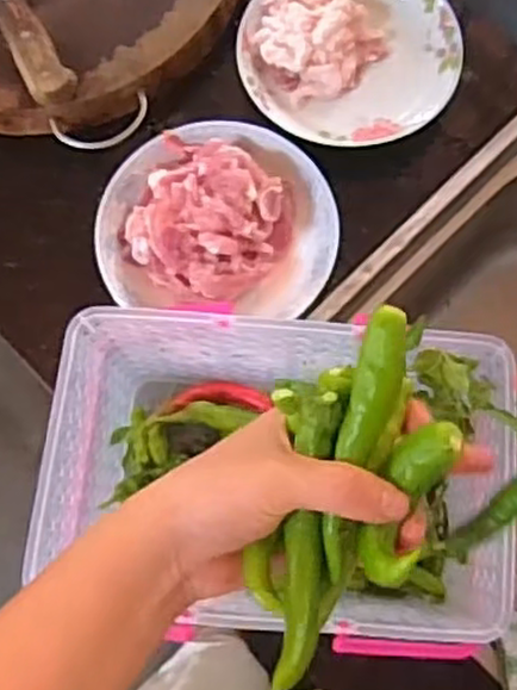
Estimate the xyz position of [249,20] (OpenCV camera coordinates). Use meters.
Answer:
(-0.008, -0.263, 0.669)

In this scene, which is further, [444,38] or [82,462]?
[444,38]

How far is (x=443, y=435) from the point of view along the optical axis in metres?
0.357

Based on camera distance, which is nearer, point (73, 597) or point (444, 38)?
point (73, 597)

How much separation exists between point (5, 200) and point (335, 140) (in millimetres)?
267

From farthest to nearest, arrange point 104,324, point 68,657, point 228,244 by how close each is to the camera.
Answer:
point 228,244
point 104,324
point 68,657

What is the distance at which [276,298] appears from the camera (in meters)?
0.638

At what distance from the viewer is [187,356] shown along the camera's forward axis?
580mm

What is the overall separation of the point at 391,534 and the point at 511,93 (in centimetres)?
45.3

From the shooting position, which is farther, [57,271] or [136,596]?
[57,271]

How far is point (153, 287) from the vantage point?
0.646 m

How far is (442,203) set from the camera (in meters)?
0.664

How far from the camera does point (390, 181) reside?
683mm

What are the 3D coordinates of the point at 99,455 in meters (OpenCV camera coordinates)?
(-0.104, 0.072, 0.567)

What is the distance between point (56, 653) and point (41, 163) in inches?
17.11

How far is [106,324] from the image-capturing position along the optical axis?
52.8 centimetres

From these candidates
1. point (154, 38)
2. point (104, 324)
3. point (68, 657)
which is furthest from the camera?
point (154, 38)

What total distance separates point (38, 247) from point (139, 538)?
336 mm

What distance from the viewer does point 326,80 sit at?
2.143ft

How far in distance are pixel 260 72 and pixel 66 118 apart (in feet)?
0.520

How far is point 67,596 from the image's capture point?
359mm

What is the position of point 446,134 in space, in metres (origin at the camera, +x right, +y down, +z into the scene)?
(0.155, -0.174, 0.679)

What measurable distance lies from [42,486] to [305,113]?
0.358 metres
